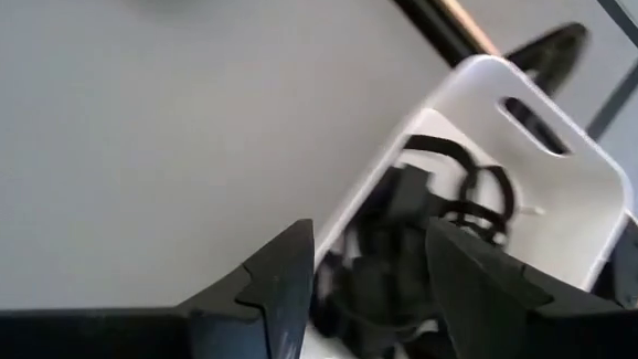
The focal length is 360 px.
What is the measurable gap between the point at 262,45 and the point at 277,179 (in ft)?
0.311

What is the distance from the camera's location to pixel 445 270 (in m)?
0.090

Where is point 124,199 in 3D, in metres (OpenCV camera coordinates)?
(-0.122, 0.012, 0.232)

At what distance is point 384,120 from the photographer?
10.49 inches

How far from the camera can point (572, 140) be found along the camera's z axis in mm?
211

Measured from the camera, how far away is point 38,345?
1.51 inches

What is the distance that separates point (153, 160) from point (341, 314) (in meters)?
0.154

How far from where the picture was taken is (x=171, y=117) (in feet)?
0.790

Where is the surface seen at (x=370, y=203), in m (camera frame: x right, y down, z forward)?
(0.033, 0.015, 0.230)

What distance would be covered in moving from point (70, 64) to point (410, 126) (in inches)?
8.48

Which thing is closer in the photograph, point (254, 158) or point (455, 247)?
point (455, 247)

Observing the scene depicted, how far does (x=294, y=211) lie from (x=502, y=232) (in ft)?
0.470

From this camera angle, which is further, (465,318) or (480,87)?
(480,87)

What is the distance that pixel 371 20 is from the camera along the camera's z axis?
27.0 centimetres

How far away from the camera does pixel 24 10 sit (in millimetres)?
230

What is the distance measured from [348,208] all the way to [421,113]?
72 mm

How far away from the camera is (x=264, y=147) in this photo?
25.0 cm

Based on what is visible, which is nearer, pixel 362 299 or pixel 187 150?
pixel 362 299

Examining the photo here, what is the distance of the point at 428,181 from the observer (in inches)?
8.86

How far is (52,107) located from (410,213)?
230 millimetres

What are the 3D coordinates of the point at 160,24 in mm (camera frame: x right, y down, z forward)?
(-105, -103, 244)
